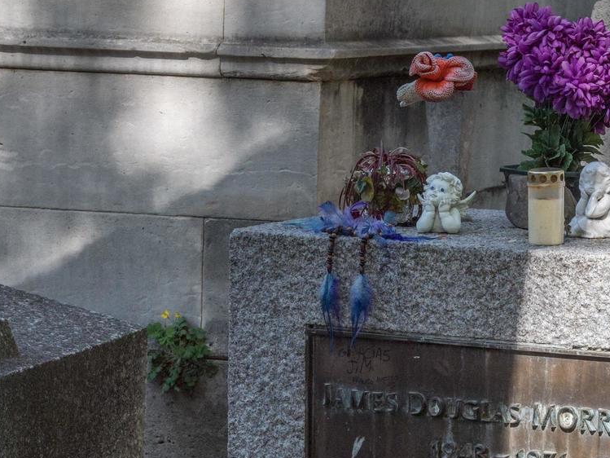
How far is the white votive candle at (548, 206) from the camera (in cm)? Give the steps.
Edge pixels: (546, 168), (546, 245)
Actual size ≈ 18.6 cm
Apparent size = 245 − 168 = 77 px
Focal length ≈ 1610 px
Distance = focal length × actual size ÷ apparent size = 1610 × 18.6 ÷ 77 = 388.9 cm
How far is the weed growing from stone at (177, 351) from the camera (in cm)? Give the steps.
Edge pixels: (178, 312), (178, 391)
Actual size ≈ 31.5 cm
Apparent size = 391 − 312 = 79 px
Distance = focal length × actual size ÷ apparent size = 1610 × 31.5 ÷ 79 = 642.0 cm
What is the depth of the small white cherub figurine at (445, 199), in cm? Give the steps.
Edge pixels: (445, 172), (445, 233)
Actual size ≈ 15.4 cm
Apparent size = 233 − 172 = 61 px
Distance = focal length × actual size ÷ apparent size = 1610 × 15.4 ÷ 61 = 406.5 cm
